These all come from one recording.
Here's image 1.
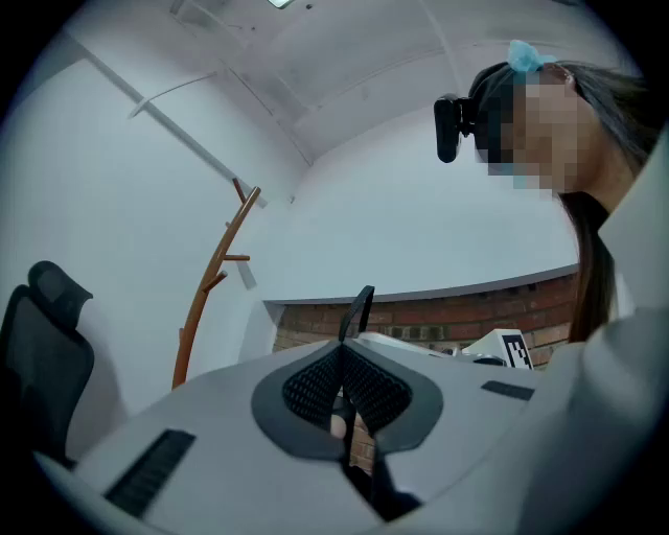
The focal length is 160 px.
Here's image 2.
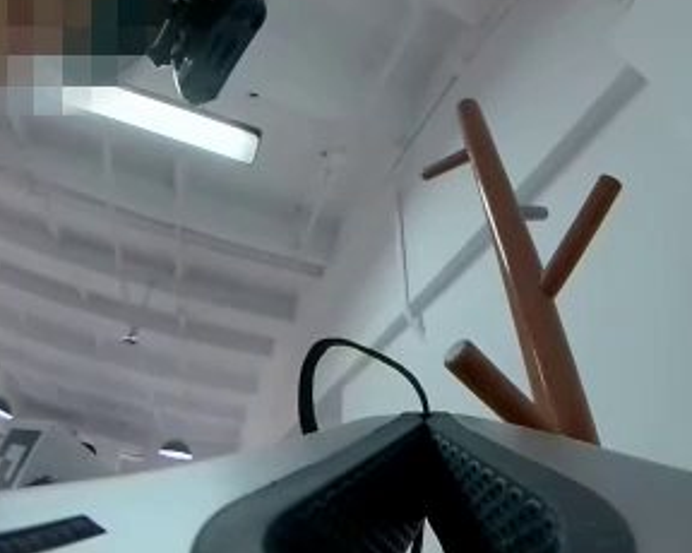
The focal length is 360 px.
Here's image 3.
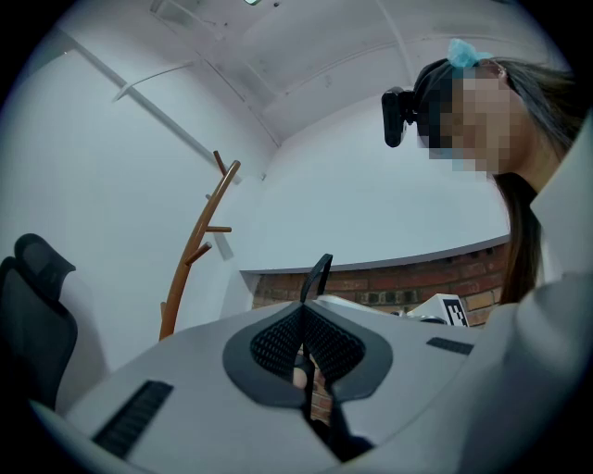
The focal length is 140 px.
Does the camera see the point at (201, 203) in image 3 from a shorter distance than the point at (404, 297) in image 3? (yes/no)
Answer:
no
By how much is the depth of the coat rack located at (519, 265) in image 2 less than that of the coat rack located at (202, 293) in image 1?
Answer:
8.8 cm
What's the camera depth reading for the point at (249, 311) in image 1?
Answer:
82.4 cm
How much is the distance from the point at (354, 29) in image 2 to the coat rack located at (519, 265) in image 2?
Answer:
191.1 cm
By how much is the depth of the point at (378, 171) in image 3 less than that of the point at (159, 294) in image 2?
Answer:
320.8 cm
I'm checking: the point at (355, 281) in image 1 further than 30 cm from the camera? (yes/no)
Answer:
yes
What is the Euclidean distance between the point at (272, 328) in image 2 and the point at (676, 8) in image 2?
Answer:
420.2 cm
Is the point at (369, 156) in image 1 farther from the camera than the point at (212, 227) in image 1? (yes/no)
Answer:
yes
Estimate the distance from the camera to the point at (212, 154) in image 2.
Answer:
253.6 cm
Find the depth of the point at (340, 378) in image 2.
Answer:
236.3 cm
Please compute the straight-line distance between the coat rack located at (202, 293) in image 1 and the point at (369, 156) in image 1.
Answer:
131.8 cm
